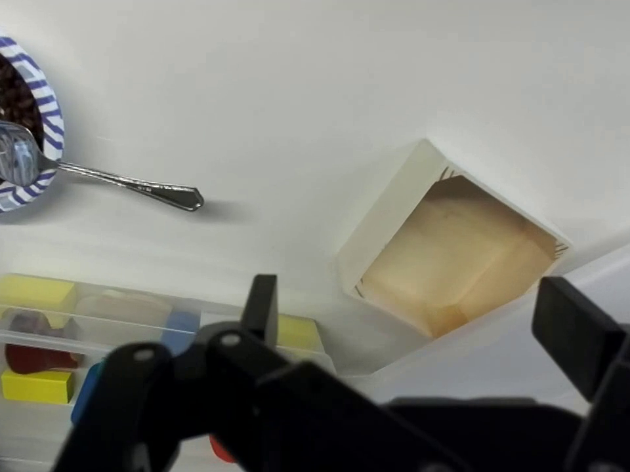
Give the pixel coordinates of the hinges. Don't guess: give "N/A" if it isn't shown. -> N/A
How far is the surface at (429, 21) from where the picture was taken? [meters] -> The estimated depth of the surface at (429, 21) from the camera is 0.352 m.
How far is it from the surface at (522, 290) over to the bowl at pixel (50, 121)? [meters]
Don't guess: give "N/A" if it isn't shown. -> Taking depth into account, the surface at (522, 290) and the bowl at pixel (50, 121) are 0.392 m apart.
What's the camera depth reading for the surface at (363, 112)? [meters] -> Along the camera's viewing axis, the surface at (363, 112) is 0.380 m out.
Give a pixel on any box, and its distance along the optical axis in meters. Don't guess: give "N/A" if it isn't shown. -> (394, 212), 0.383 m
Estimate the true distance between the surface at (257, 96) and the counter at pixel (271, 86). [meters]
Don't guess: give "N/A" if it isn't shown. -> Measured point to point, the surface at (257, 96) and the counter at pixel (271, 86) are 0.013 m apart.
